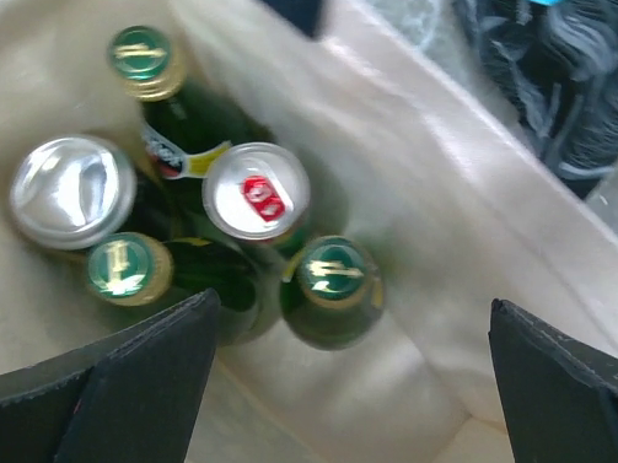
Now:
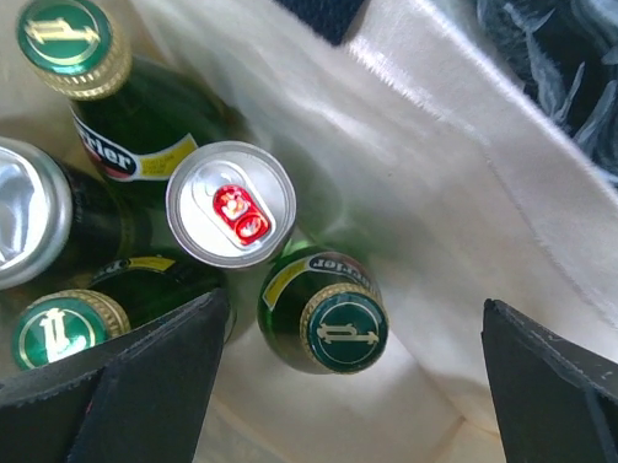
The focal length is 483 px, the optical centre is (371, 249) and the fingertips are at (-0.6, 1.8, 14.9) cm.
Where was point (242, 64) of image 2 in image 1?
[266, 79]
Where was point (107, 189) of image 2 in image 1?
[164, 194]
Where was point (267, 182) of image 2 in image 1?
[286, 174]
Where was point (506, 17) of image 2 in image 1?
[496, 52]
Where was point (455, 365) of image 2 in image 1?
[459, 359]
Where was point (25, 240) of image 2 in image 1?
[99, 211]
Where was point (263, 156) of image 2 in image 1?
[284, 155]
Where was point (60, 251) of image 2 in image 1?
[122, 224]
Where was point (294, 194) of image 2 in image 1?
[307, 185]
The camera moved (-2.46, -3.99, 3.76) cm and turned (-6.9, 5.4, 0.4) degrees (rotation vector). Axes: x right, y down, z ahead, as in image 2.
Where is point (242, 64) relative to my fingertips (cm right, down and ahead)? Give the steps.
Same point in image 1: (266, 79)
Lens distortion: small
With the camera's turn undone = (266, 79) rotated by (6.9, -5.4, -0.4) degrees = (209, 6)
Parallax in y = 6 − 64 = -58 px
Pixels from centre = 6 − 249 = -243 px
Depth = (focal length × move down − pixels from centre × move ahead) / parallax = (483 × (-3.99) − (-243) × 3.76) / (-58) = (-1927.17 − (-913.68)) / (-58) = -1013.49 / (-58) = 17.5 cm
Right of the camera = (x − centre x) × depth / focal length = (242 − 371) × 17.5 / 483 = -4.7 cm
Down from the camera = (y − centre y) × depth / focal length = (64 − 249) × 17.5 / 483 = -6.7 cm
From the fingertips = (right, down, depth) − fingertips = (-4.7, -6.7, 17.5) − (-0.6, 1.8, 14.9) = (-4.1, -8.5, 2.6) cm
Is that point where the fingertips would close? no
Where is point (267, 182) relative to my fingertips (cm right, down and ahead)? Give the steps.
Same point in image 1: (286, 174)
Lens distortion: small
With the camera's turn undone = (286, 174) rotated by (6.9, -5.4, -0.4) degrees = (234, 111)
Parallax in y = 111 − 182 = -71 px
Pixels from centre = 111 − 249 = -138 px
Depth = (focal length × move down − pixels from centre × move ahead) / parallax = (483 × (-3.99) − (-138) × 3.76) / (-71) = (-1927.17 − (-518.88)) / (-71) = -1408.29 / (-71) = 19.8 cm
Right of the camera = (x − centre x) × depth / focal length = (267 − 371) × 19.8 / 483 = -4.3 cm
Down from the camera = (y − centre y) × depth / focal length = (182 − 249) × 19.8 / 483 = -2.7 cm
From the fingertips = (right, down, depth) − fingertips = (-4.3, -2.7, 19.8) − (-0.6, 1.8, 14.9) = (-3.7, -4.5, 4.9) cm
Is that point where the fingertips would close? no
